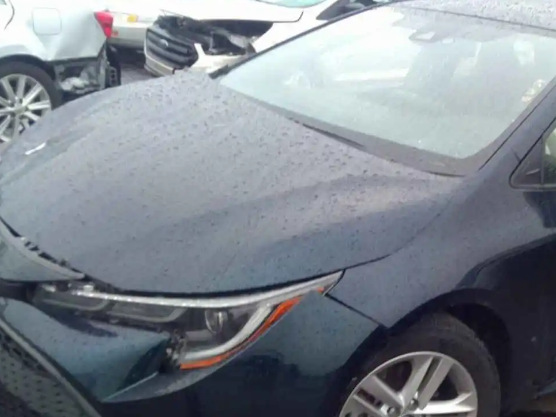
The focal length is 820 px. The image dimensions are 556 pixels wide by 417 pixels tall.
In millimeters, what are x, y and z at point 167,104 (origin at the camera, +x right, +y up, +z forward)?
(-424, 401, 3330)

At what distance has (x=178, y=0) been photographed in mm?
11096

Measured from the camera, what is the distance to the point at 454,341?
250 cm

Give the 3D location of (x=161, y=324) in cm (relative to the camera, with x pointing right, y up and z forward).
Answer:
(-31, -31, 223)

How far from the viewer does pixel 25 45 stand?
597 cm

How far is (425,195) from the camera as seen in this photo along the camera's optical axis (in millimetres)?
2543

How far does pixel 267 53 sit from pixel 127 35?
24.3 ft

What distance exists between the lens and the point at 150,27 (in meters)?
9.52

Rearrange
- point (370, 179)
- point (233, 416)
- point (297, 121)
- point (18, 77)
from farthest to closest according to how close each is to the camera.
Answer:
point (18, 77) → point (297, 121) → point (370, 179) → point (233, 416)

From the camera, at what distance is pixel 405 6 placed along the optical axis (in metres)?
3.94

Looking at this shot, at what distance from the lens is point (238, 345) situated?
219 centimetres

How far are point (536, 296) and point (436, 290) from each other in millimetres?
517

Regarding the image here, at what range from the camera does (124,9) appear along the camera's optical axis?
11224 mm

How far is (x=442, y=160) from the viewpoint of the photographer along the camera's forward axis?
274 centimetres

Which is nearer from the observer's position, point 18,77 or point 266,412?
point 266,412

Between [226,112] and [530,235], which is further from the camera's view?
[226,112]

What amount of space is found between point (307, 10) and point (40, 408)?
22.5 ft

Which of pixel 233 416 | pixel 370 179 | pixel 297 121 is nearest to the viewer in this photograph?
pixel 233 416

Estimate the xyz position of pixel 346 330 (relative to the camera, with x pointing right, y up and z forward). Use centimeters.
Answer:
(19, -34, 226)

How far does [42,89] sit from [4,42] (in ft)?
1.35

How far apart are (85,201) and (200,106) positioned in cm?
84

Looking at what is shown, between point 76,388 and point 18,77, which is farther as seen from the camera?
point 18,77

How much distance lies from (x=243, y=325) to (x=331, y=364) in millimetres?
267
